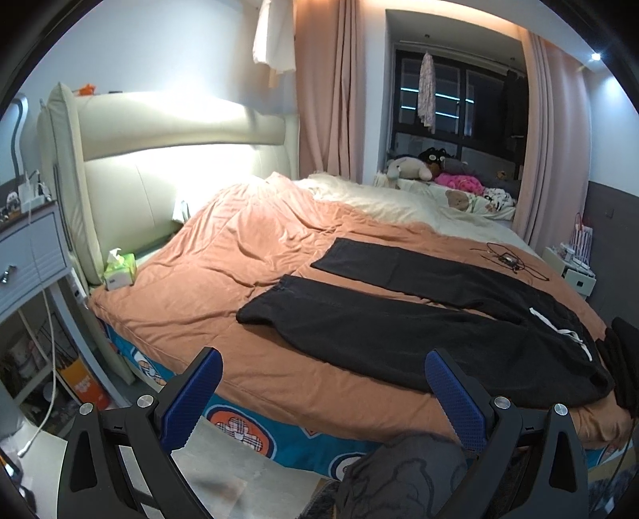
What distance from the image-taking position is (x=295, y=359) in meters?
0.379

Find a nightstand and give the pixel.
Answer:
(31, 255)

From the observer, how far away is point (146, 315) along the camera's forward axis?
1.437 ft

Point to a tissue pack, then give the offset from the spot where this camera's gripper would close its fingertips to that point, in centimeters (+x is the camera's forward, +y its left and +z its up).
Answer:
(119,269), offset (36.2, 53.7, 5.7)

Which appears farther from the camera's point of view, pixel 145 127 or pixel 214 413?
pixel 145 127

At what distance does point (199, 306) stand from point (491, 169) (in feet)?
9.464

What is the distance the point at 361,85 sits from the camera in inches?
54.27

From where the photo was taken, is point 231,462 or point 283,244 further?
point 283,244

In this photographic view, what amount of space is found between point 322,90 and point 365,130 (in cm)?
46.2

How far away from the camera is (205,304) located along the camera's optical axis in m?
0.521

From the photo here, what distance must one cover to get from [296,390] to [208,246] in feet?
2.028

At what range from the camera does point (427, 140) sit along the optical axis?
83.80 inches

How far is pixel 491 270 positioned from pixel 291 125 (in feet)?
5.582

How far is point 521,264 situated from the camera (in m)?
0.804

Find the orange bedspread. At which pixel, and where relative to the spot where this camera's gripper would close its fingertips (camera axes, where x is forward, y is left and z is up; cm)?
[223,279], offset (49.4, 26.1, 2.9)

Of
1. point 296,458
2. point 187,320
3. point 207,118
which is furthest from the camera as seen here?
point 207,118

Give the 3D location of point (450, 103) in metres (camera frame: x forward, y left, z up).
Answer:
(1.840, -1.399, 1.873)

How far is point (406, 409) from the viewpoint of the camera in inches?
11.28

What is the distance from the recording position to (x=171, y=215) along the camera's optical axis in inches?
32.13

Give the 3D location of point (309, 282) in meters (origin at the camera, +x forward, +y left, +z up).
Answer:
(0.613, 0.027, -0.013)
